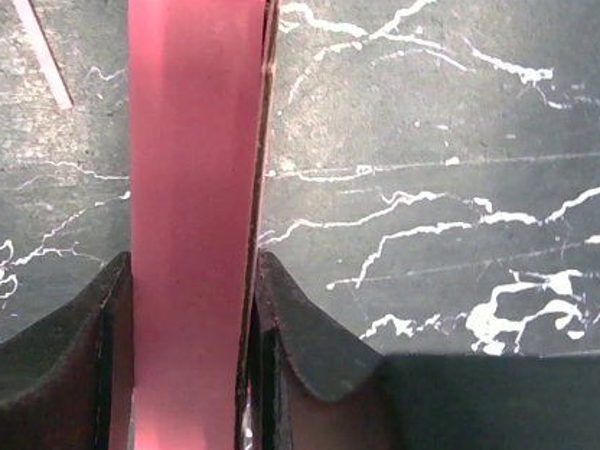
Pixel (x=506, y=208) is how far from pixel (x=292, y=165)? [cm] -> About 7.6 cm.
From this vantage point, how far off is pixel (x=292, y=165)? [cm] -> About 20.2 cm.
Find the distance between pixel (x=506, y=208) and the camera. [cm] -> About 22.1 cm.
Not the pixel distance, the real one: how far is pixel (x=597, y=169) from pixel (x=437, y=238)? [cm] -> About 5.7 cm.
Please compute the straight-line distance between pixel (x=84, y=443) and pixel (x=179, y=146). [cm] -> About 5.4 cm.
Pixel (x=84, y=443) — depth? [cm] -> About 7.5 cm.
